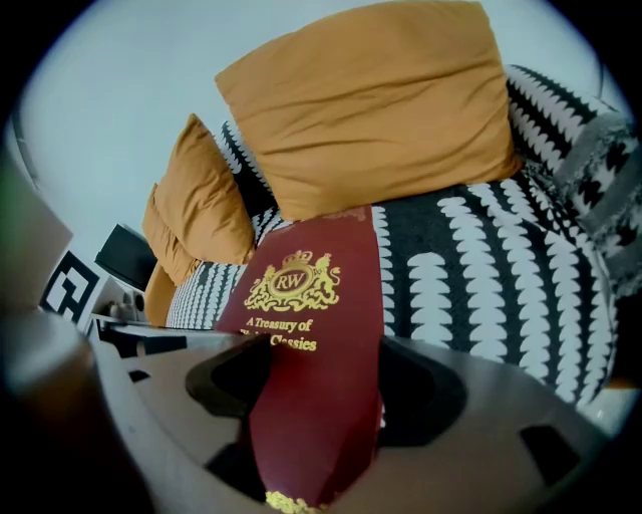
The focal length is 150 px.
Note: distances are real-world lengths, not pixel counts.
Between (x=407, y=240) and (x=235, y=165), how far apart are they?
47.2 cm

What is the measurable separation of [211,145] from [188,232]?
238 millimetres

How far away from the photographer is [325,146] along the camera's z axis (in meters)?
0.19

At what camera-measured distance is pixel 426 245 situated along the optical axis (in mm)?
170

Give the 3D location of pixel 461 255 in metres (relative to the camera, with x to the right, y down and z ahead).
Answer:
(0.164, -0.004, 0.142)

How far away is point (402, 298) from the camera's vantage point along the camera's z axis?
0.16 m

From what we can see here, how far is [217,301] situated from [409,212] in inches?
18.89

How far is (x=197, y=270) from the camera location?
0.54m

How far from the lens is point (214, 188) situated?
0.26 metres

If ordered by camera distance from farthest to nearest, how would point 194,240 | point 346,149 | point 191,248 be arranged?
point 191,248
point 194,240
point 346,149

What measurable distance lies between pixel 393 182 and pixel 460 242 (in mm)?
126

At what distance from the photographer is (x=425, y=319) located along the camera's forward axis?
137 millimetres

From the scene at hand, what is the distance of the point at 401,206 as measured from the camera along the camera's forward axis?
0.703 feet

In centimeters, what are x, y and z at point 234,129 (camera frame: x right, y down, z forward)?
(-23.2, -33.9, 28.8)

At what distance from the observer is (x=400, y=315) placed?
0.496 ft

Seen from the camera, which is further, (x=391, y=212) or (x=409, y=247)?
(x=391, y=212)

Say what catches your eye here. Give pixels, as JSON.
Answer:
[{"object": "book", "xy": [312, 392]}]

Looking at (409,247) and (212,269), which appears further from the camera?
(212,269)
